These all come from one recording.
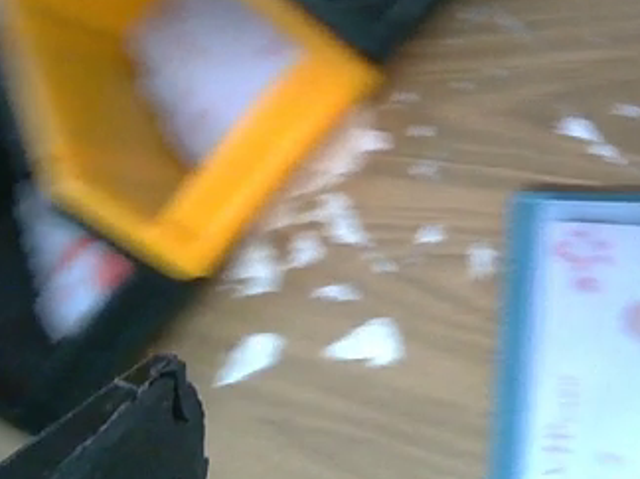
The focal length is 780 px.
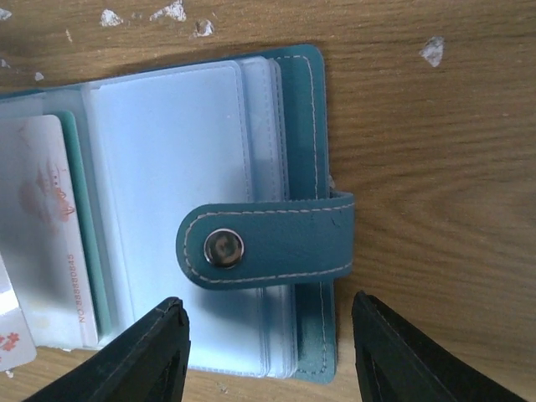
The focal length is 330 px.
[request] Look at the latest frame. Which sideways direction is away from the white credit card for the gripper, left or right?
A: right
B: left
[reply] A
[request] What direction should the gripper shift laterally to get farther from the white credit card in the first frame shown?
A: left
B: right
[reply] A
